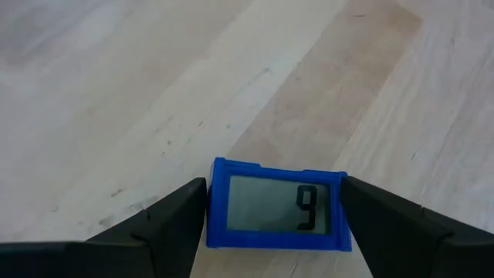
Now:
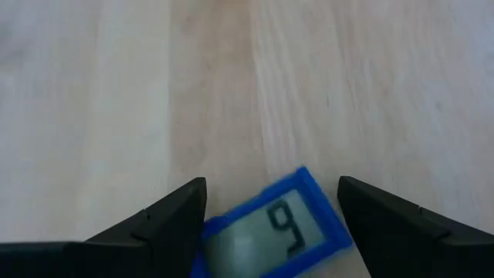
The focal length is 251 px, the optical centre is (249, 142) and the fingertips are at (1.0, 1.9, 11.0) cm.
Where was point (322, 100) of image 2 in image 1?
[410, 152]
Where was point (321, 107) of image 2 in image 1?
[405, 156]
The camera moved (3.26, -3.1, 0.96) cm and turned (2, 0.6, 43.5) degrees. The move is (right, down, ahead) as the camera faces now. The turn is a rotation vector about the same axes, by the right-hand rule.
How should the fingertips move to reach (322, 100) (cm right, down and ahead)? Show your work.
In image 1: (410, 152)
Lens distortion: small
Without the rotation = (410, 152) rotated by (-2, -0.6, -43.5) degrees = (372, 49)
Parallax in y = 49 − 100 = -51 px
Pixels from centre = 49 − 142 = -93 px
Depth = (focal length × move down − pixels from centre × move ahead) / parallax = (251 × (-3.1) − (-93) × 0.96) / (-51) = (-778.1 − (-89.28)) / (-51) = -688.82 / (-51) = 13.5 cm
Right of the camera = (x − centre x) × depth / focal length = (322 − 249) × 13.5 / 251 = 3.9 cm
Down from the camera = (y − centre y) × depth / focal length = (100 − 142) × 13.5 / 251 = -2.3 cm
Offset = (right, down, depth) − fingertips = (3.9, -2.3, 13.5) − (1.0, 1.9, 11.0) = (2.9, -4.2, 2.5) cm
Between the fingers? no
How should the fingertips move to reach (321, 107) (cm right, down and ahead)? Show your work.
In image 1: (405, 156)
Lens distortion: small
Without the rotation = (405, 156) rotated by (-2, -0.6, -43.5) degrees = (371, 55)
Parallax in y = 55 − 107 = -52 px
Pixels from centre = 55 − 142 = -87 px
Depth = (focal length × move down − pixels from centre × move ahead) / parallax = (251 × (-3.1) − (-87) × 0.96) / (-52) = (-778.1 − (-83.52)) / (-52) = -694.58 / (-52) = 13.4 cm
Right of the camera = (x − centre x) × depth / focal length = (321 − 249) × 13.4 / 251 = 3.8 cm
Down from the camera = (y − centre y) × depth / focal length = (107 − 142) × 13.4 / 251 = -1.9 cm
Offset = (right, down, depth) − fingertips = (3.8, -1.9, 13.4) − (1.0, 1.9, 11.0) = (2.8, -3.8, 2.4) cm
Between the fingers? no
